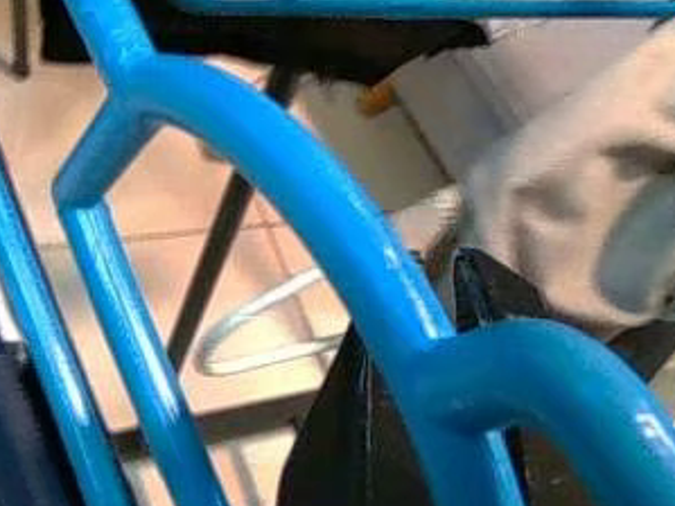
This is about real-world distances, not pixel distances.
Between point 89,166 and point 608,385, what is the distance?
72mm

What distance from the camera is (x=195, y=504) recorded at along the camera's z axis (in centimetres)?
10.6

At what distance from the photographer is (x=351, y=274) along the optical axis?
0.07 m

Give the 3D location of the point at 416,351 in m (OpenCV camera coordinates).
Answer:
(0.006, 0.007, 0.066)

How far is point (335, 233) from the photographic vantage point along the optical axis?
69 mm

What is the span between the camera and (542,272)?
0.760 ft

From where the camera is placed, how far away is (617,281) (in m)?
0.24

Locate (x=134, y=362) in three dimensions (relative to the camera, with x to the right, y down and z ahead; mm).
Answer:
(-24, 13, 109)

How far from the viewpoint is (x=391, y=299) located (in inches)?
2.66

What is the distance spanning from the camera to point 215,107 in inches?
3.16

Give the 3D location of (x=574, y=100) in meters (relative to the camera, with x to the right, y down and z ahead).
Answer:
(0.057, -0.037, 0.215)

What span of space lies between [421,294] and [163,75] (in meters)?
0.04

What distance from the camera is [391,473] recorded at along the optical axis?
0.236 ft

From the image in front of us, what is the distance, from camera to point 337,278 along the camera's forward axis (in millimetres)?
70
